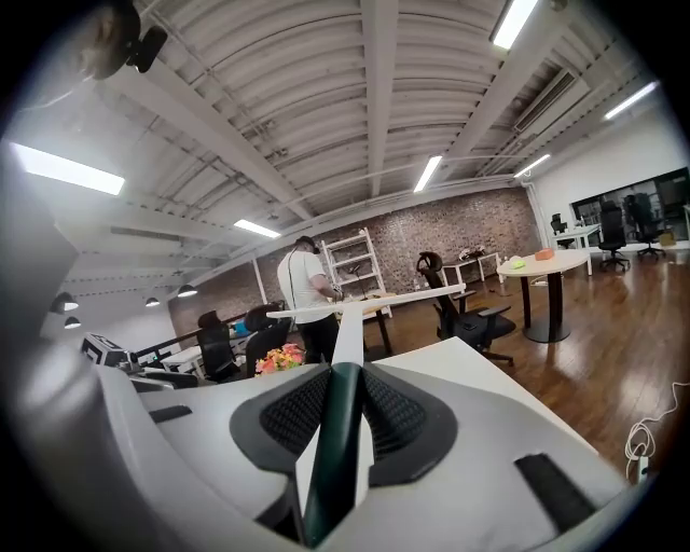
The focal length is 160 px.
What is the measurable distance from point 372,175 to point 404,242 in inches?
76.82

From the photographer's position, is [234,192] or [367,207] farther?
[367,207]

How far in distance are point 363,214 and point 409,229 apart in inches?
46.35

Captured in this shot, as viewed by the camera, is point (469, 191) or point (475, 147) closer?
point (475, 147)

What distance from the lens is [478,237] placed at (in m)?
3.618

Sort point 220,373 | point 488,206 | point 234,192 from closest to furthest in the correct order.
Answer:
point 220,373 < point 234,192 < point 488,206

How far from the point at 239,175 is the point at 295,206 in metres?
1.085

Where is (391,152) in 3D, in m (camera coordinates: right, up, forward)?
(0.804, 2.186, 2.393)

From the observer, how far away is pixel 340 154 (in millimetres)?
2200

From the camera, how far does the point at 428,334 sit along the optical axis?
2203 millimetres

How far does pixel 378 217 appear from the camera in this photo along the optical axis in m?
3.828

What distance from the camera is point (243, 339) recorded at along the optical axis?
2.125 m

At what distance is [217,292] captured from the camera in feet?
13.668

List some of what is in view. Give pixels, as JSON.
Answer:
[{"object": "white shaft", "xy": [347, 323]}]

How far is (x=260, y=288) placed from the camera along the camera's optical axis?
4.030 meters

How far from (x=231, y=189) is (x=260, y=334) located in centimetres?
248.5

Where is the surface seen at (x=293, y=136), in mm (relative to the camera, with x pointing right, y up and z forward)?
(-644, 1740, 1591)

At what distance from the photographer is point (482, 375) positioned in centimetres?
33.7
